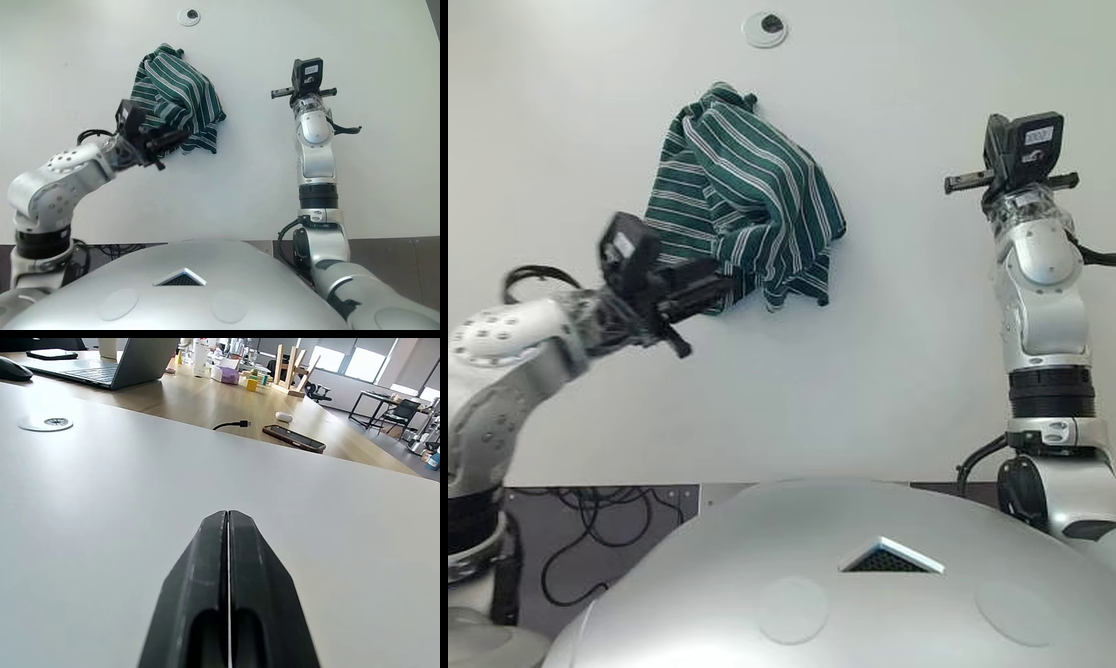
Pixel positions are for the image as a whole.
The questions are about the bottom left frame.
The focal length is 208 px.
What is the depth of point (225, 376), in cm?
116.8
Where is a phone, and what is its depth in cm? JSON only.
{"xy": [297, 439], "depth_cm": 52.7}
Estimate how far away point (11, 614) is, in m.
0.112
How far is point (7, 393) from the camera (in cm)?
34.4
